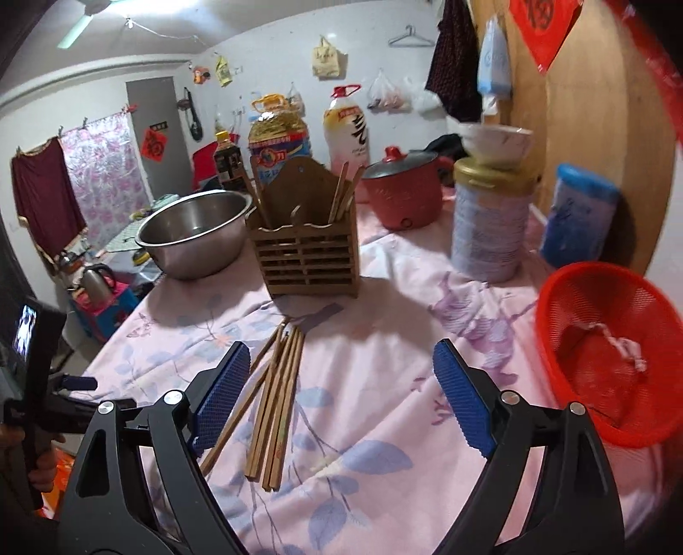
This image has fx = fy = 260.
In camera coordinates, point (201, 437) has a depth of 6.2 centimeters.
Point (246, 102) appears at a camera distance of 231.2 centimeters.
Measured from the camera, the farther of point (300, 319) and point (143, 261) is point (143, 261).
The range from the camera to point (368, 259) is 45.8 centimeters.
As for point (525, 321) and point (219, 85), the farther away is point (219, 85).
